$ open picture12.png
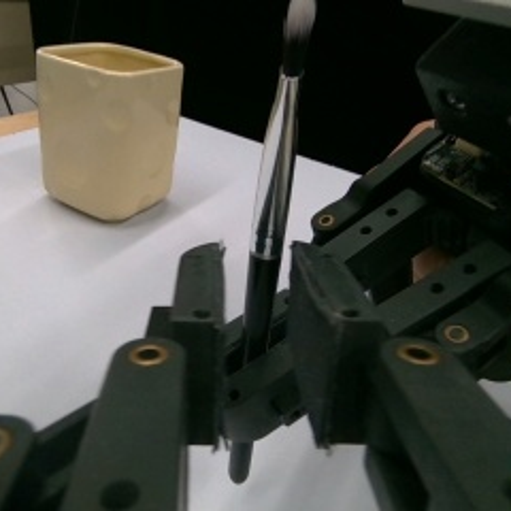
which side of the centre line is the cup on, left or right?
Left
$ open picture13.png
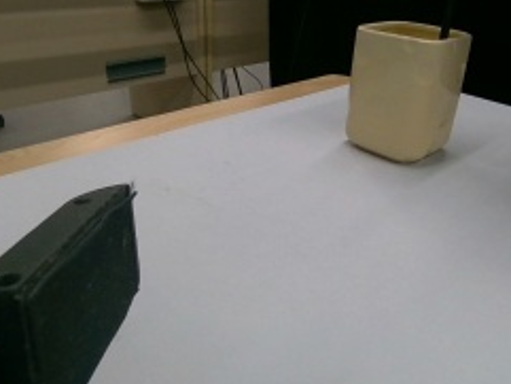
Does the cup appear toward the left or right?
Right
